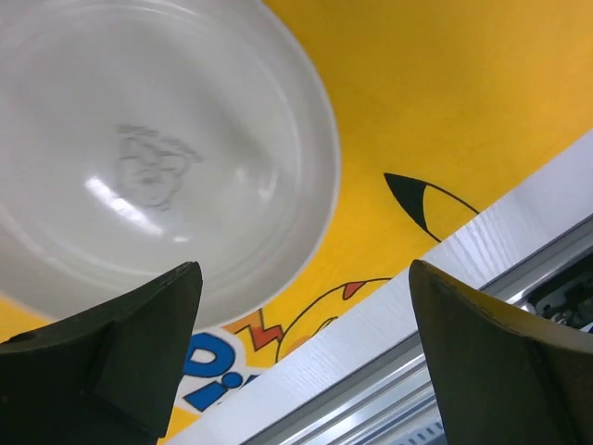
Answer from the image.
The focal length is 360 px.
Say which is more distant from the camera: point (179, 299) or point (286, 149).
point (286, 149)
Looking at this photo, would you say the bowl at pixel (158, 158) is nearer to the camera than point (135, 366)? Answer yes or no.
no
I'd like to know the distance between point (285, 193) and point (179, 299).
approx. 10.5 centimeters
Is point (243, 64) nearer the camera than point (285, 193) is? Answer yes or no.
yes
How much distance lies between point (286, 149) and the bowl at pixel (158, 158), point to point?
approx. 6.9 centimeters
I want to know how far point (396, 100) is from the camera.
approx. 20.6 centimeters
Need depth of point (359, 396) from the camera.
approx. 33.3 centimeters
